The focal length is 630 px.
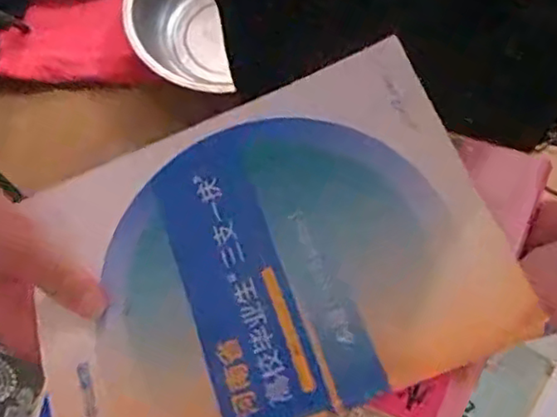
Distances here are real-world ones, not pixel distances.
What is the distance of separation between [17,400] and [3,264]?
0.334 meters

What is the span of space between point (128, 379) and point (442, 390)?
0.174 m

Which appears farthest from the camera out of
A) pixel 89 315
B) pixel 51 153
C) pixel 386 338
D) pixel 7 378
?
pixel 51 153

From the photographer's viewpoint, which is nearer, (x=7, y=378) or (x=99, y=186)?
(x=99, y=186)

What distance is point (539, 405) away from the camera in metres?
0.550

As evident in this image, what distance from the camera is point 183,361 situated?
0.354 m

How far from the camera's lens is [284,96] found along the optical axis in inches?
15.07

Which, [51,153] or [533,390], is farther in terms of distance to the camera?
[51,153]

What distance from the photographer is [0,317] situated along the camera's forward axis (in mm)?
369

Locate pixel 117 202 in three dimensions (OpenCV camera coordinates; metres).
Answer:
(-0.099, -0.004, 0.389)

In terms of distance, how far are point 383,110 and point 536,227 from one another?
11.5 cm

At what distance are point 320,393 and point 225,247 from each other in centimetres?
10.1

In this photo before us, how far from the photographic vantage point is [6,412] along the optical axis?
25.44 inches

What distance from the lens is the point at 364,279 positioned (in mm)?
348

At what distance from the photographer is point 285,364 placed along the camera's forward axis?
0.335 m

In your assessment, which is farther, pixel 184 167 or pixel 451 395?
pixel 184 167

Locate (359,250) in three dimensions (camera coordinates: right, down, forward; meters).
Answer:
(0.046, 0.024, 0.356)

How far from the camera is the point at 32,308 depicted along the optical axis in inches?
14.54

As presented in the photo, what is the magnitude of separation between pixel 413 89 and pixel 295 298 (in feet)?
0.464

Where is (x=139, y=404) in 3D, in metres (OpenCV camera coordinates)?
(-0.075, 0.106, 0.344)

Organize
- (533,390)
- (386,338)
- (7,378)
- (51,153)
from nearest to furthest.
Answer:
(386,338)
(533,390)
(7,378)
(51,153)

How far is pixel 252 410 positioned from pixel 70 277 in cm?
13.6

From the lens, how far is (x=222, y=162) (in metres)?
0.386
